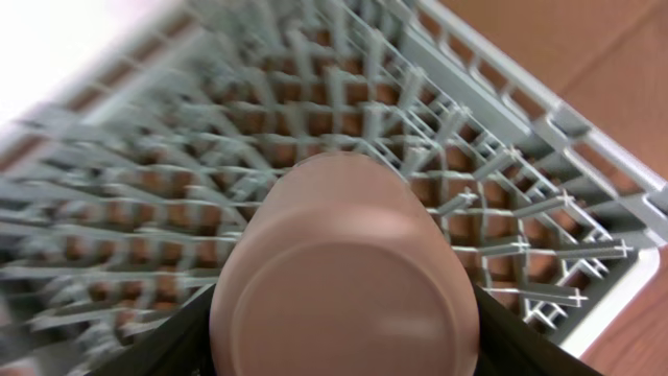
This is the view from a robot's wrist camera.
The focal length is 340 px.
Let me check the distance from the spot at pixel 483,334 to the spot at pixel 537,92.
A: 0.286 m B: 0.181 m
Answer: A
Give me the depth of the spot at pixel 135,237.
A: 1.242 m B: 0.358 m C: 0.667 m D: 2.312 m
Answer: B
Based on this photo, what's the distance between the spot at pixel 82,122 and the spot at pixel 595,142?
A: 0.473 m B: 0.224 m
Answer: A
